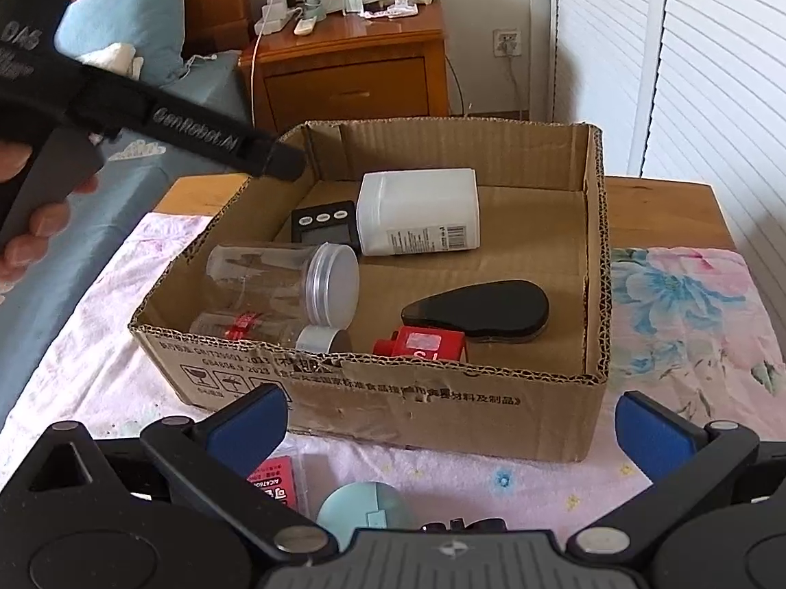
Input: Verify: width of the white plastic container at x=422, y=210 > 100 mm? Answer yes or no.
Output: No
Input: Say the depth of the pink flowered cloth at x=693, y=340.
Output: 302 mm
Input: What's the camera depth reading for the white plastic container at x=422, y=210?
Output: 343 mm
